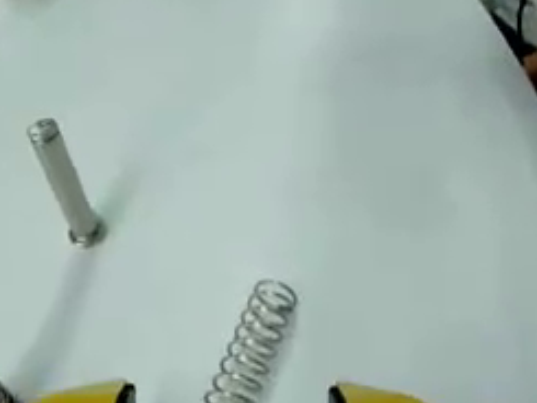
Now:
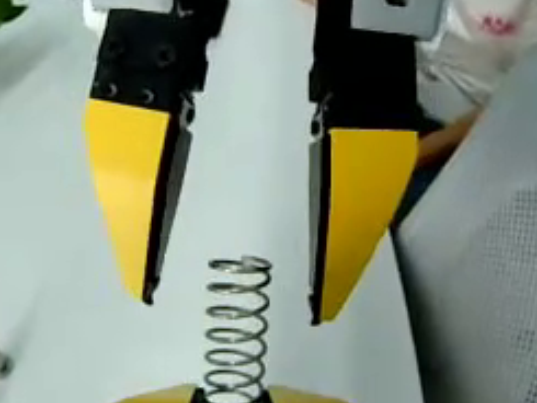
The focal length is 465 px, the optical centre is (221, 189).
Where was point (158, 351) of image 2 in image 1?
[304, 213]
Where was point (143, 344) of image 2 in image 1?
[283, 205]
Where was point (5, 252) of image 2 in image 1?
[95, 111]
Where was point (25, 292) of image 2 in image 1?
[122, 150]
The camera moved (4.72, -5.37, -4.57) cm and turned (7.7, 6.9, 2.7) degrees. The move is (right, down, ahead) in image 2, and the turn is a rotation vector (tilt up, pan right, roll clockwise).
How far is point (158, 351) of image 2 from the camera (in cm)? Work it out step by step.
Same point in image 1: (304, 213)
Lens distortion: too large to triangulate
Depth ≈ 24.4 cm
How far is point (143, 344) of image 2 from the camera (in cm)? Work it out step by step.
Same point in image 1: (283, 205)
Lens distortion: too large to triangulate
Depth ≈ 24.8 cm
